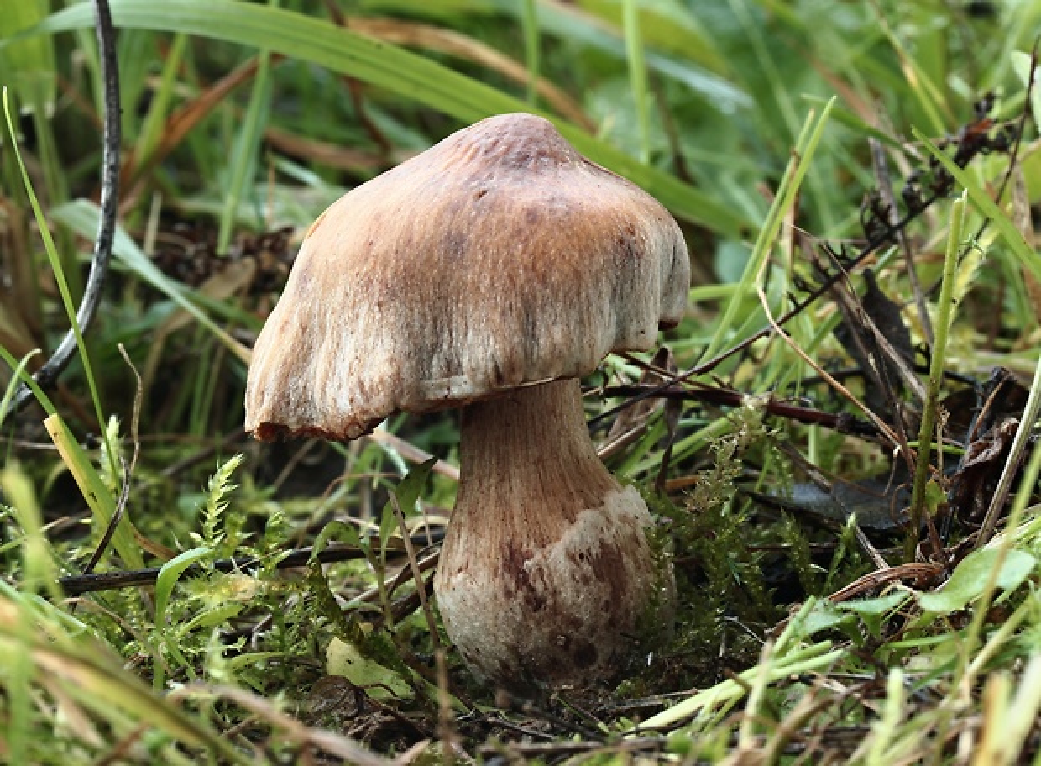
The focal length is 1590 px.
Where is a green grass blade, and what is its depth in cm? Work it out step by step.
Pixel: (145, 269)
Edge pixels: (62, 205), (249, 355)
Size in pixels = sqrt((249 - 62)^2 + (355 - 205)^2) = 240 px
True size: about 4.7 cm
Depth = focal length * true size / size in pixels = 1590 * 4.7 / 240 = 31.1 cm
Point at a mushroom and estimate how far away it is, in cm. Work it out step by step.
Pixel: (502, 351)
Edge pixels: (432, 150), (573, 684)
Size in pixels = sqrt((573 - 432)^2 + (684 - 150)^2) = 552 px
True size: about 7.5 cm
Depth = focal length * true size / size in pixels = 1590 * 7.5 / 552 = 21.6 cm
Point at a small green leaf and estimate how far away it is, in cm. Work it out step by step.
Pixel: (978, 578)
Edge pixels: (920, 605), (1033, 556)
Size in pixels = sqrt((1033 - 920)^2 + (605 - 556)^2) = 123 px
True size: about 1.5 cm
Depth = focal length * true size / size in pixels = 1590 * 1.5 / 123 = 19.4 cm
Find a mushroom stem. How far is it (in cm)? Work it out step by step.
Pixel: (546, 548)
Edge pixels: (516, 390), (570, 682)
Size in pixels = sqrt((570 - 516)^2 + (682 - 390)^2) = 297 px
True size: about 4.4 cm
Depth = focal length * true size / size in pixels = 1590 * 4.4 / 297 = 23.6 cm
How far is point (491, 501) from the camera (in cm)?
23.7
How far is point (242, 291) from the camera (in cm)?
34.3
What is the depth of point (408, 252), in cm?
20.8
